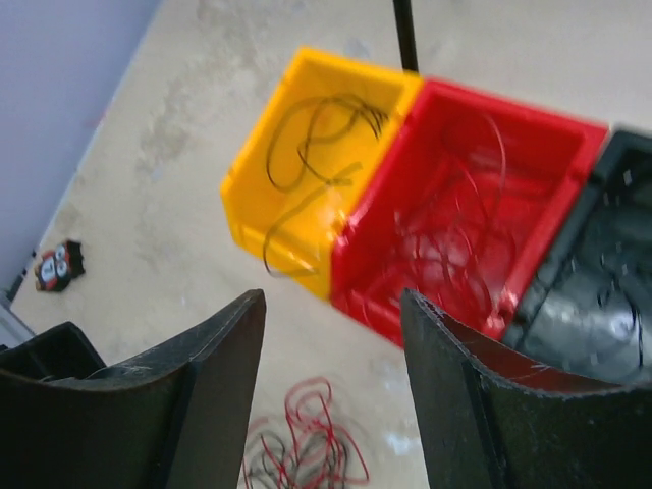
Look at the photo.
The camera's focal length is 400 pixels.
Query: State the lateral offset of the yellow bin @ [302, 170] with respect to the gripper tips.
Result: left: 30 mm
Query: Camera distance of the yellow bin?
Result: 391 mm
